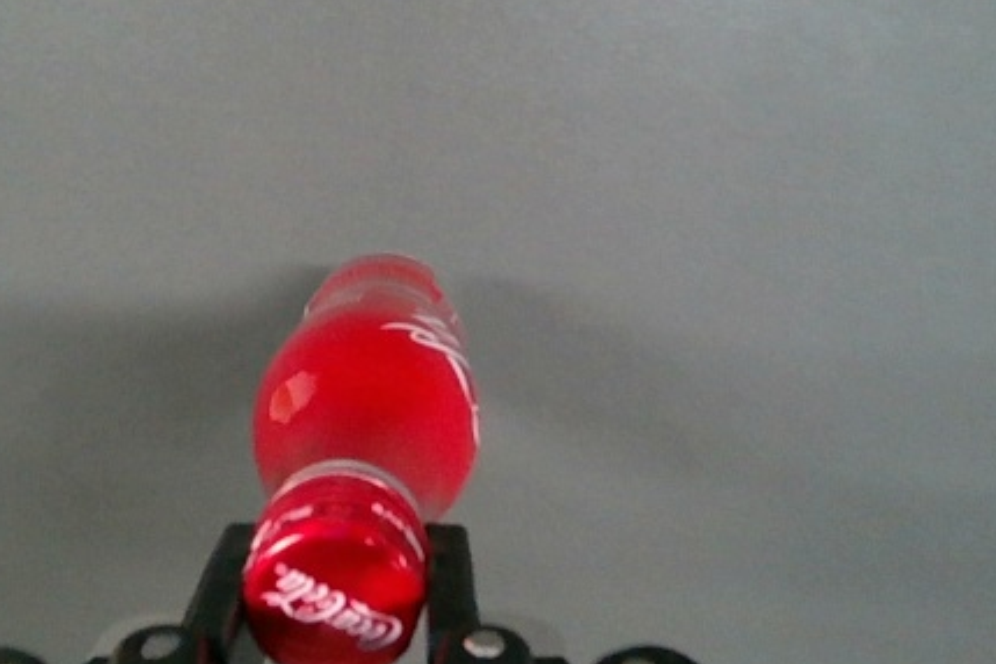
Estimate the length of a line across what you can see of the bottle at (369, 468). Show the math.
Physical span: about 4.5 cm
Endpoints: (255, 461), (466, 474)
Span in the image = sqrt((466 - 255)^2 + (474 - 461)^2) = 211 px
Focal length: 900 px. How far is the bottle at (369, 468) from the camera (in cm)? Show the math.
Depth = focal length * physical span / span in the image = 900 * 4.5 / 211 = 19.2 cm
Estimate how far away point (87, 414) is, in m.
0.386
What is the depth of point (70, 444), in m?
0.388
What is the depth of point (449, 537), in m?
0.143
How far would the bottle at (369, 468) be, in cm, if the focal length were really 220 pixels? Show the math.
Depth = focal length * physical span / span in the image = 220 * 4.5 / 211 = 4.7 cm
